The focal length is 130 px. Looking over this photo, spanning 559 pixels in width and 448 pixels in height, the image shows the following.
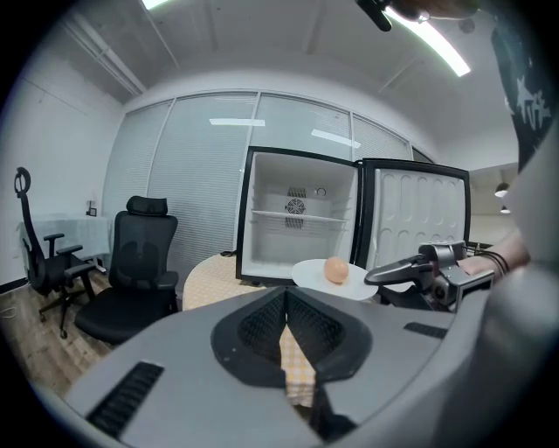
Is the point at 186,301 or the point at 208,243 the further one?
the point at 208,243

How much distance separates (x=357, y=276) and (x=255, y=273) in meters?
0.327

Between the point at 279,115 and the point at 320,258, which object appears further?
the point at 279,115

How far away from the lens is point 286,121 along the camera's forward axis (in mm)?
1168

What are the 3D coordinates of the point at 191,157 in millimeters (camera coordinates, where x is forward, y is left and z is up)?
(1086, 892, 653)

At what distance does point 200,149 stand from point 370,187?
1.450m

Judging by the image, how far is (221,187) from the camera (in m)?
1.131

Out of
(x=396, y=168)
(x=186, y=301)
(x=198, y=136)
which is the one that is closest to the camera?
(x=186, y=301)

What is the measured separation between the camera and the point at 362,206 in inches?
15.70

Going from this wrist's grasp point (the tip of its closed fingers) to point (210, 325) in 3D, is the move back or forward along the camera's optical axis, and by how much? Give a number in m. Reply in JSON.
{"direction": "back", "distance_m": 0.056}

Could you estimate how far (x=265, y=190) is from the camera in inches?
24.05

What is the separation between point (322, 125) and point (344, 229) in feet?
4.338

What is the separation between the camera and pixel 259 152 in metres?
0.407

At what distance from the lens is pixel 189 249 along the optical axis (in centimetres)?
111.8

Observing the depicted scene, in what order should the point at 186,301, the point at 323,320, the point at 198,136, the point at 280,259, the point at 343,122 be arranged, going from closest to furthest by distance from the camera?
the point at 323,320, the point at 186,301, the point at 280,259, the point at 198,136, the point at 343,122

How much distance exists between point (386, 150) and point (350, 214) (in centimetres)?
165.5

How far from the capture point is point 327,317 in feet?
0.207

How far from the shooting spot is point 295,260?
63.3 cm

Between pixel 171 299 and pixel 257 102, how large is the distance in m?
1.862

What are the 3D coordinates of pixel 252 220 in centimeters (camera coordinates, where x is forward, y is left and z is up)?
(47.6, 10.5, 1.3)

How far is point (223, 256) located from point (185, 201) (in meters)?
0.828

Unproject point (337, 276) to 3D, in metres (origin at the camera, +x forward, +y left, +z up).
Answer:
(0.196, -0.090, -0.086)

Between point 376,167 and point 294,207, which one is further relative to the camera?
point 294,207

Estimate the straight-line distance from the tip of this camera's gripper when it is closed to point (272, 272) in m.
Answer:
0.365

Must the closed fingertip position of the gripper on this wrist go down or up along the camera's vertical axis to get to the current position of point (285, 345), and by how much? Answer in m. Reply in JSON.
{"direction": "down", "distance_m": 0.187}

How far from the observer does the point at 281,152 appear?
409 millimetres

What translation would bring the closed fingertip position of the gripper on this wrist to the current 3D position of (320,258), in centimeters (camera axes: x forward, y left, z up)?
(52.6, -18.5, -12.2)
